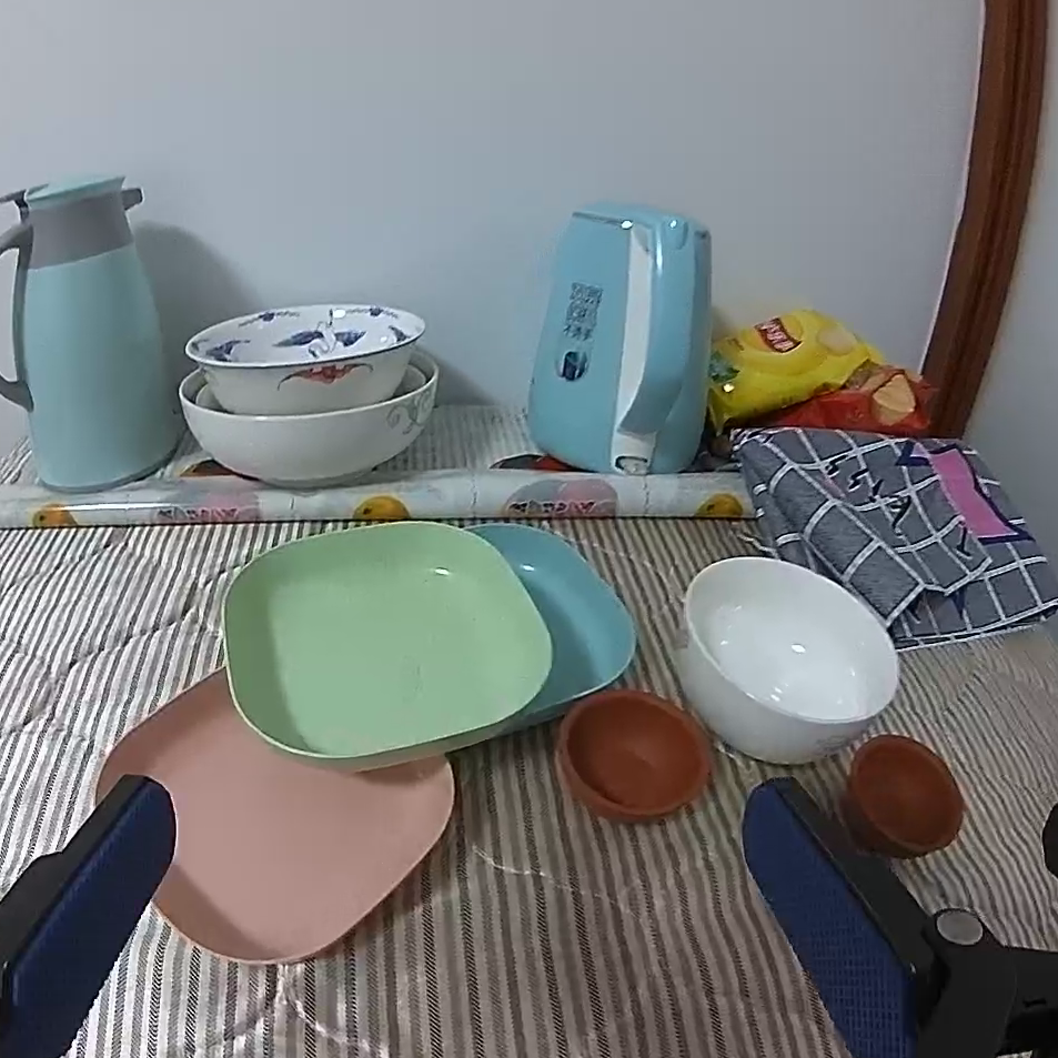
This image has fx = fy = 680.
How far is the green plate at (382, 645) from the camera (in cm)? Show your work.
Actual span ≈ 14.2 cm
Edges: (229, 677), (535, 608)
Span in pixels = √((535 - 229)² + (677 - 608)²) = 314 px
Distance from the camera = focal length · actual span / span in pixels = 680 · 14.2 / 314 = 30.8 cm
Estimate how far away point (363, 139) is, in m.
0.468
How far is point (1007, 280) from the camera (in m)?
0.499
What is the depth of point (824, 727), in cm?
26.9
